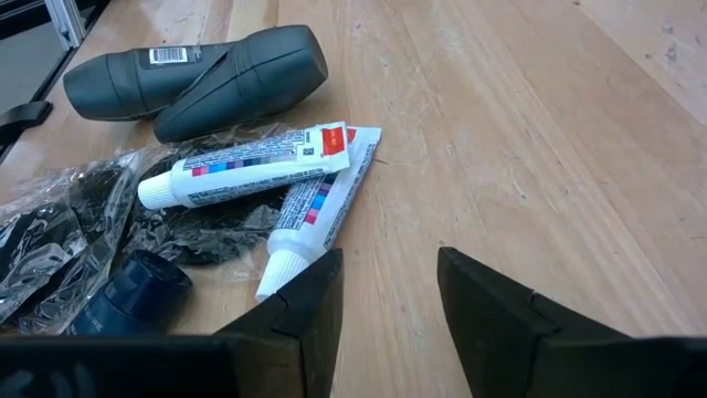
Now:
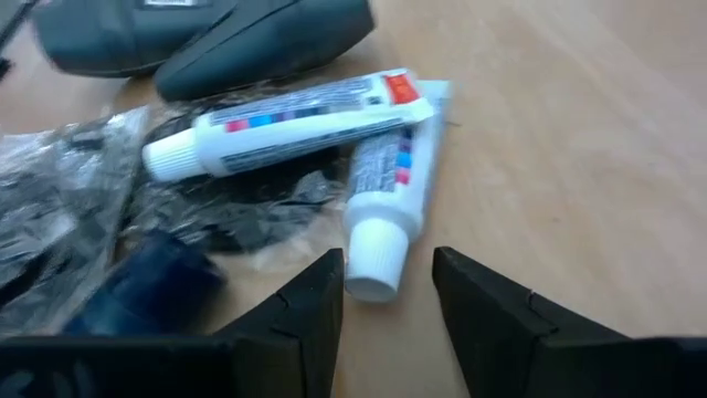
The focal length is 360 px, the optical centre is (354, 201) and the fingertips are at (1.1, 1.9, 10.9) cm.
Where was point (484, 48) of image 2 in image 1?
[417, 92]
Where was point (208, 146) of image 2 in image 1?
[179, 186]
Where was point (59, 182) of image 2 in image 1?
[80, 210]
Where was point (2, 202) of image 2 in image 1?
[40, 227]
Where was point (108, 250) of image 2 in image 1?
[110, 264]
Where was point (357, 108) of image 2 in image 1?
[292, 159]
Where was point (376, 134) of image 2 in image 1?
[302, 180]
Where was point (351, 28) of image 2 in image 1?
[303, 84]
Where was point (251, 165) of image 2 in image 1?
[211, 200]
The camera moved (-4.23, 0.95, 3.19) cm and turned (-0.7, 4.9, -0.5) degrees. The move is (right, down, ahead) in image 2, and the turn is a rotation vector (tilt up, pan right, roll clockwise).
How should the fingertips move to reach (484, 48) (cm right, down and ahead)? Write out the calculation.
Match in image 1: (417, 92)
Lens distortion: small
Without the rotation = (417, 92) rotated by (0.7, -4.9, 0.5) degrees = (387, 89)
Parallax in x = 387 - 484 = -97 px
Pixels from centre = 387 - 354 = 33 px
Depth = (focal length * move right - pixels from centre * move ahead) / parallax = (360 * (-4.23) - 33 * 3.19) / (-97) = (-1522.8 - 105.27) / (-97) = -1628.07 / (-97) = 16.8 cm
Right of the camera = (x - centre x) * depth / focal length = (484 - 354) * 16.8 / 360 = 6.1 cm
Down from the camera = (y - centre y) * depth / focal length = (48 - 201) * 16.8 / 360 = -7.1 cm
From the fingertips = (right, down, depth) - fingertips = (6.1, -7.1, 16.8) - (1.1, 1.9, 10.9) = (5.0, -9.0, 5.9) cm
Would the fingertips close on that exact spot? no
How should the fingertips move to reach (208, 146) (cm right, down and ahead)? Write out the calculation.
Match in image 1: (179, 186)
Lens distortion: small
Without the rotation = (179, 186) rotated by (0.7, -4.9, 0.5) degrees = (139, 179)
Parallax in x = 139 - 208 = -69 px
Pixels from centre = 139 - 354 = -215 px
Depth = (focal length * move right - pixels from centre * move ahead) / parallax = (360 * (-4.23) - (-215) * 3.19) / (-69) = (-1522.8 - (-685.85)) / (-69) = -836.95 / (-69) = 12.1 cm
Right of the camera = (x - centre x) * depth / focal length = (208 - 354) * 12.1 / 360 = -4.9 cm
Down from the camera = (y - centre y) * depth / focal length = (146 - 201) * 12.1 / 360 = -1.8 cm
From the fingertips = (right, down, depth) - fingertips = (-4.9, -1.8, 12.1) - (1.1, 1.9, 10.9) = (-6.0, -3.7, 1.2) cm
Would the fingertips close on that exact spot? no
